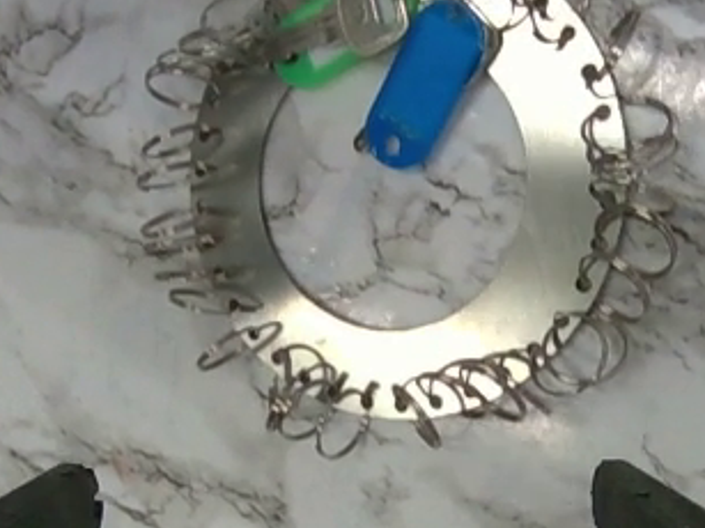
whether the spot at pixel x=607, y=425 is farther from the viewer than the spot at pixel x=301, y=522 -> no
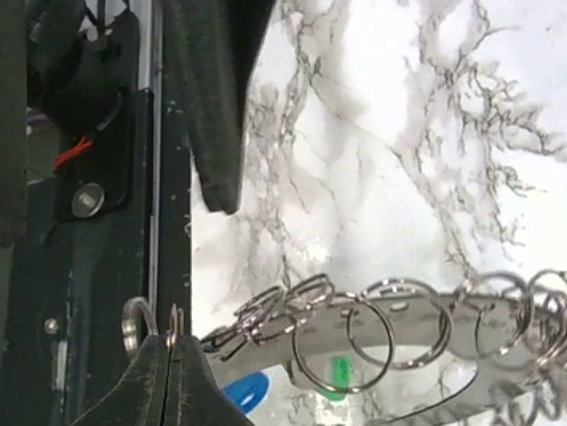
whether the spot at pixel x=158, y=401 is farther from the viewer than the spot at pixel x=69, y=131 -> no
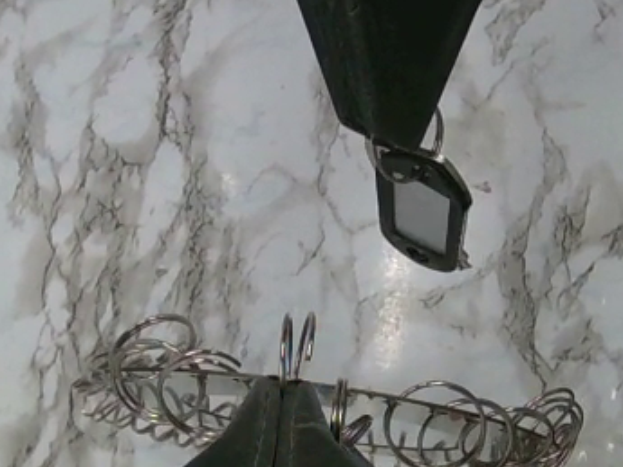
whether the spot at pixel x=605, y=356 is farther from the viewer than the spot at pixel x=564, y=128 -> no
